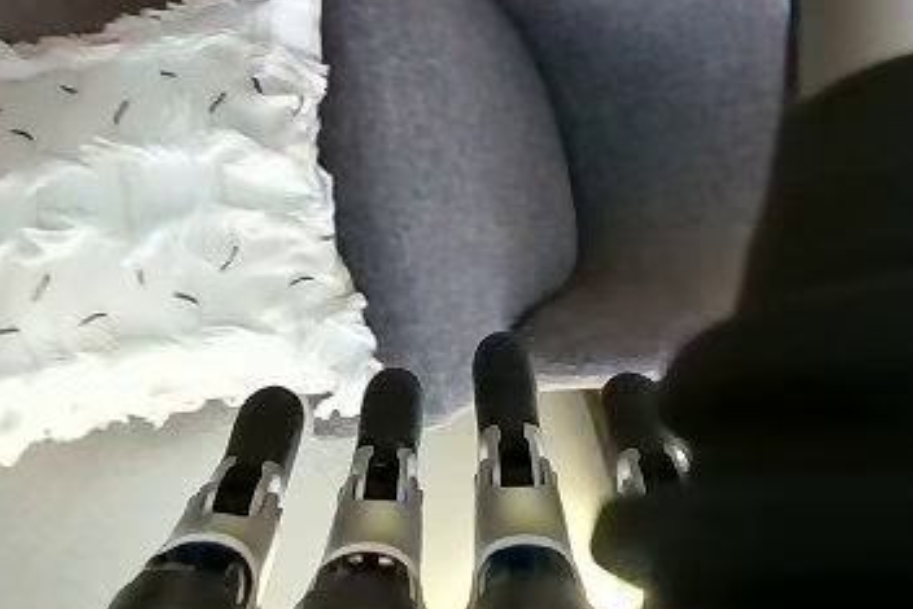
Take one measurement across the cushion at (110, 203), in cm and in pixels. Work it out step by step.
Actual span: about 35.4 cm
Endpoints: (79, 38), (152, 423)
Span in the image = sqrt((152 - 79)^2 + (423 - 38)^2) = 392 px
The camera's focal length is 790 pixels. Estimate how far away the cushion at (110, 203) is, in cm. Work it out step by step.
Depth = focal length * actual span / span in the image = 790 * 35.4 / 392 = 71.3 cm
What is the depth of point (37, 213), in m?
0.679
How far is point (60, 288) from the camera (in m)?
0.672
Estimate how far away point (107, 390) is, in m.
0.688
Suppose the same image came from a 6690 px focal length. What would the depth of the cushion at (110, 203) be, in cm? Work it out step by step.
Depth = focal length * actual span / span in the image = 6690 * 35.4 / 392 = 604.1 cm
